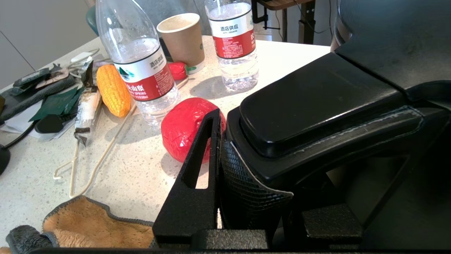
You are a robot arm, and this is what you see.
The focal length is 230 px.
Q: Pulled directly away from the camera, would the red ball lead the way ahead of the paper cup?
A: no
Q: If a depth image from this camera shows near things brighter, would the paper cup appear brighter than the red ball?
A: no
